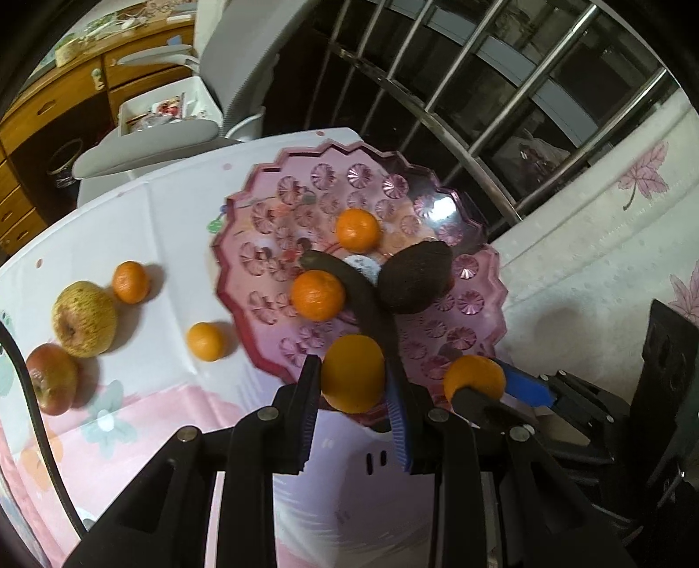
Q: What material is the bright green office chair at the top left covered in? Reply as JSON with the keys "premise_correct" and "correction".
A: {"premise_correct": false, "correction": "The chair at the top left is grey, not bright green."}
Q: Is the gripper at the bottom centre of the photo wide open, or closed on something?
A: Closed on a round orange fruit
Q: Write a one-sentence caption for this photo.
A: A robot gripper holds an orange fruit above a scalloped pink dish of fruit on a table.
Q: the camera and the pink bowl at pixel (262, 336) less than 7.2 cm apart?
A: Nope.
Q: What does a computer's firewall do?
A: A firewall monitors network traffic and blocks connections that its rules don't allow.
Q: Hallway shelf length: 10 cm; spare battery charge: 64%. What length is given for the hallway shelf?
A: The hallway shelf's length is given as 10 cm.
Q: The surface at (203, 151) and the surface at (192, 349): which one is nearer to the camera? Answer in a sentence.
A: The surface at (192, 349) is nearer the lens.
